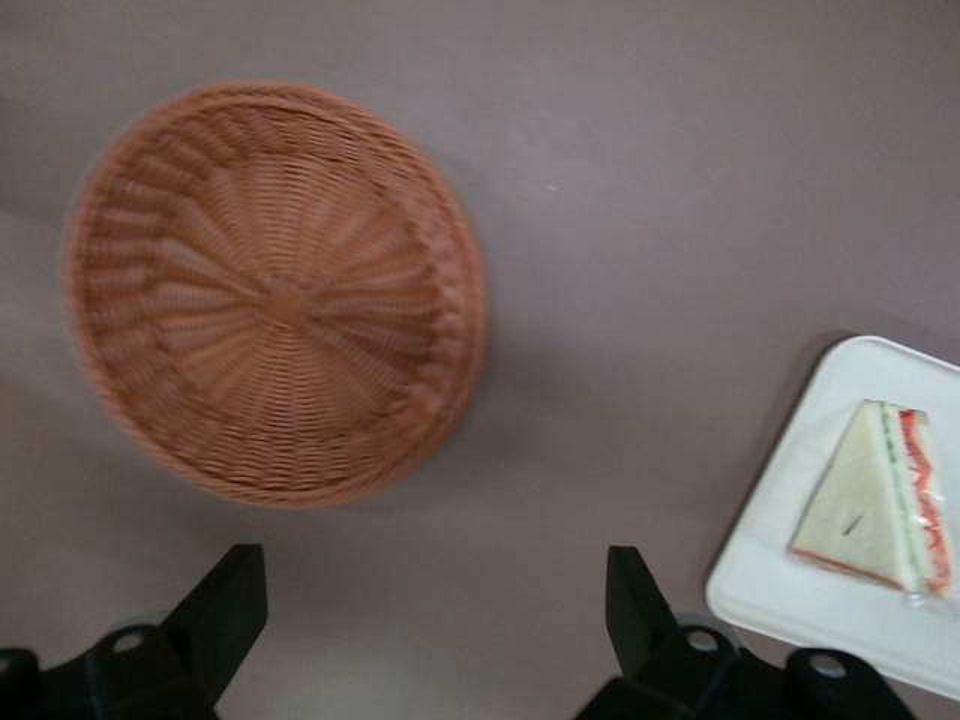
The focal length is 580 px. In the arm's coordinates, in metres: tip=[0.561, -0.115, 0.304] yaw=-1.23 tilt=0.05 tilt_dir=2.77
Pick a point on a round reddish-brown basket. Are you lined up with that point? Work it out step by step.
Round reddish-brown basket: at (278, 296)
Where the gripper would land: (475, 373)
Offset right in the image ≈ -0.150 m
Offset up in the image ≈ 0.051 m
Image right, in the arm's axes = (cos(yaw), sin(yaw)) = (cos(-1.23), sin(-1.23)) = (0.334, -0.942)
Image up, in the arm's axes = (-sin(yaw), cos(yaw)) = (0.942, 0.334)
Move = offset right * image right + offset up * image up = -0.150 * (0.334, -0.942) + 0.051 * (0.942, 0.334) = (-0.002, 0.158) m
Goal = tip + move = (0.561, -0.115) + (-0.002, 0.158) = (0.559, 0.043) m
Length of the move = sqrt((-0.002)^2 + 0.158^2) = 0.158 m
Lined up (within 0.02 m)? 0.158 >= 0.02, so no
